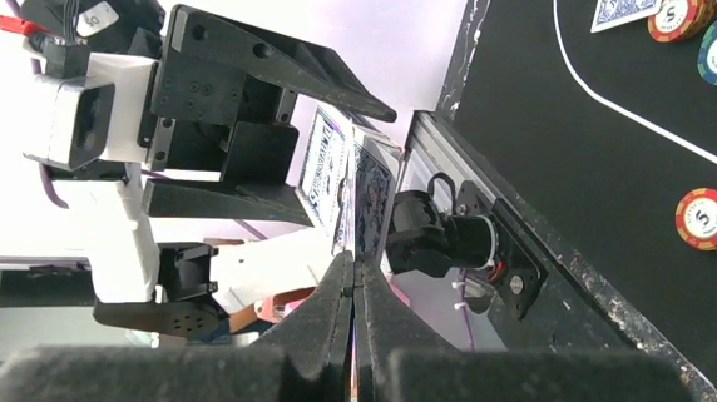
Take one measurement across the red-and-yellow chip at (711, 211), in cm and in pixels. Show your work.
Physical size ≈ 4.0 cm
Endpoints: (711, 188), (711, 249)
Size in the image = 249 - 188 = 61 px
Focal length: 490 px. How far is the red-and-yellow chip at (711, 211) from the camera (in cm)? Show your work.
Distance from the camera = focal length × physical size / size in the image = 490 × 4.0 / 61 = 32.1 cm
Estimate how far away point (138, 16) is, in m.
0.303
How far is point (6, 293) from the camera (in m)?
0.882
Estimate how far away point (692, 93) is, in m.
0.352
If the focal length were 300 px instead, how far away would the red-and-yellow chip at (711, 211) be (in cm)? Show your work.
Distance from the camera = focal length × physical size / size in the image = 300 × 4.0 / 61 = 19.7 cm
